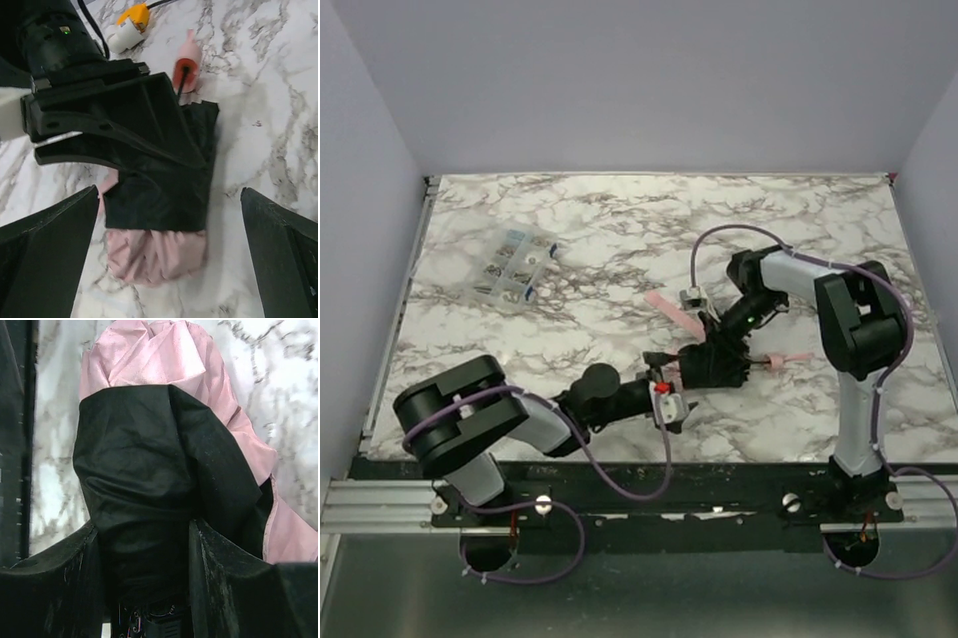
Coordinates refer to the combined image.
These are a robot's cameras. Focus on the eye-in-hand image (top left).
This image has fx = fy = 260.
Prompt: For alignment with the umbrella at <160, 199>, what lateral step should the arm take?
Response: 0.7 centimeters left

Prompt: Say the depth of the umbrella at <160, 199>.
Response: 17.6 centimeters

